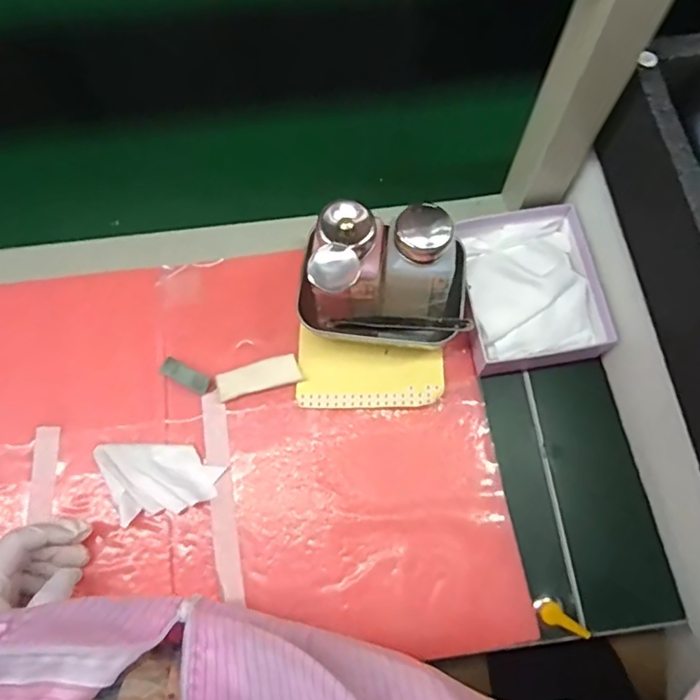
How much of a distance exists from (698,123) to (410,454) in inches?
12.68

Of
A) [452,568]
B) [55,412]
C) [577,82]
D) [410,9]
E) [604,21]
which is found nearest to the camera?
[604,21]

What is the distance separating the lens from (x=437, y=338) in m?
0.446

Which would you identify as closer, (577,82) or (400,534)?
(577,82)

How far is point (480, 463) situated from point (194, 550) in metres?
0.235

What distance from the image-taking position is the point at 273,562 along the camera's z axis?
1.418ft

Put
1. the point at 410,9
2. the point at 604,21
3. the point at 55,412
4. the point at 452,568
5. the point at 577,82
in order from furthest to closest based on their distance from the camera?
the point at 410,9, the point at 55,412, the point at 452,568, the point at 577,82, the point at 604,21

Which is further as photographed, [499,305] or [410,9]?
[410,9]

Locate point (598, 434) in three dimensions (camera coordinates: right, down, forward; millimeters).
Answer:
(216, 74, 479)

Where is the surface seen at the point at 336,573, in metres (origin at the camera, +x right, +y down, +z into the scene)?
(-0.010, 0.171, 0.428)

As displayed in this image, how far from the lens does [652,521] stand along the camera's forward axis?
0.438 m

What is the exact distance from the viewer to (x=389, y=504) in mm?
446

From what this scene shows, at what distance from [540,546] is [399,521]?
4.52 inches

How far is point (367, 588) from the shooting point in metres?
0.426

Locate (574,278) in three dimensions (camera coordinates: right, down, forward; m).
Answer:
(0.194, -0.062, 0.476)

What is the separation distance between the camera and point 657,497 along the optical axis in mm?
437

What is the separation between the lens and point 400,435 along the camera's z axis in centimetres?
46.0

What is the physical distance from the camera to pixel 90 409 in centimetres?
47.1

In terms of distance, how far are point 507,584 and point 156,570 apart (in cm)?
27.0

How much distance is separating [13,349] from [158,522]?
0.205 meters

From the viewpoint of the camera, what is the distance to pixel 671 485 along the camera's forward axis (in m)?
0.425

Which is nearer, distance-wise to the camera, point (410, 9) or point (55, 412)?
point (55, 412)

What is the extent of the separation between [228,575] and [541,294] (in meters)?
0.340
